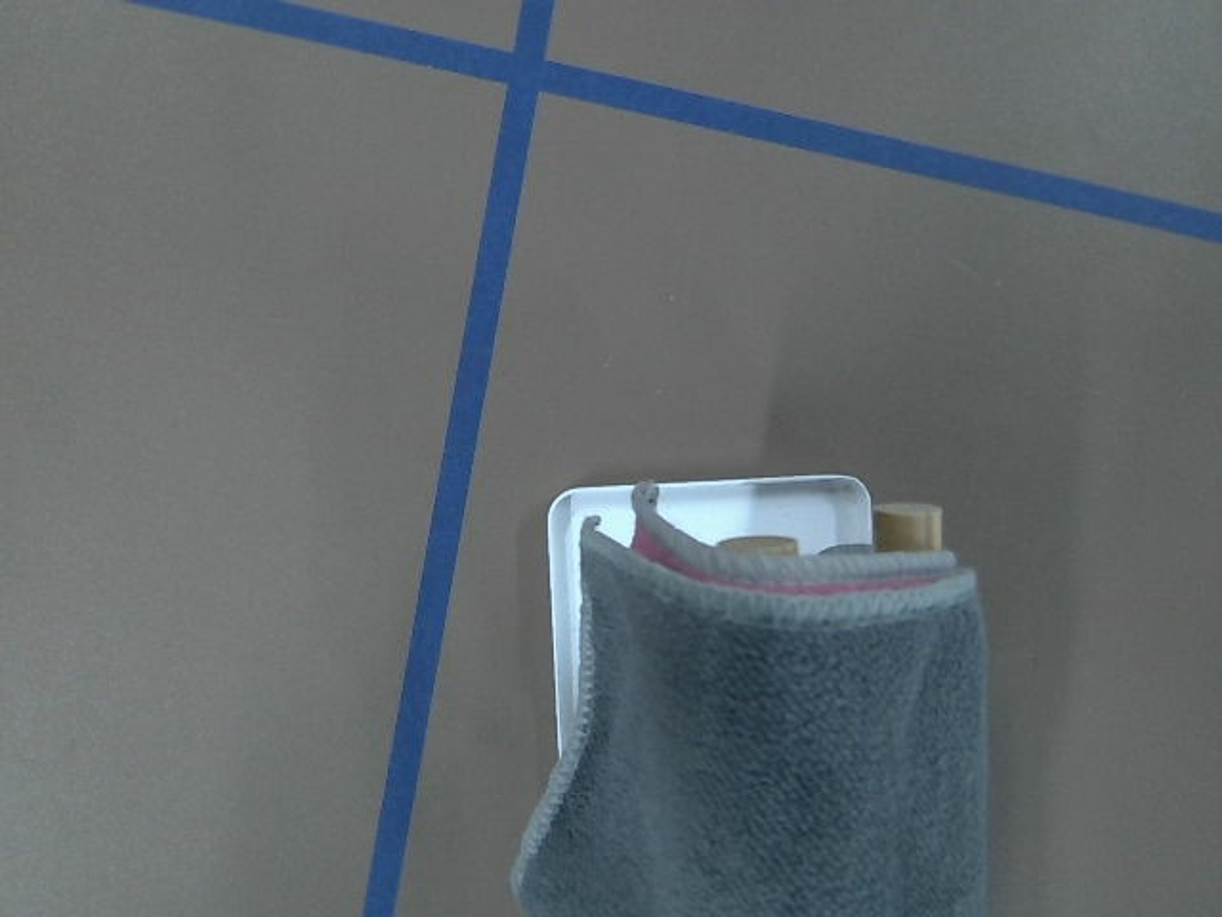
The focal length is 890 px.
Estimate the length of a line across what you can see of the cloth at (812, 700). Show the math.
True size ≈ 9.0 cm
Edge pixels: (579, 700), (986, 700)
Size in pixels = 986 − 579 = 407 px
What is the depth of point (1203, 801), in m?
0.317
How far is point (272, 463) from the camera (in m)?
0.279
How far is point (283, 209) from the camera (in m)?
0.274
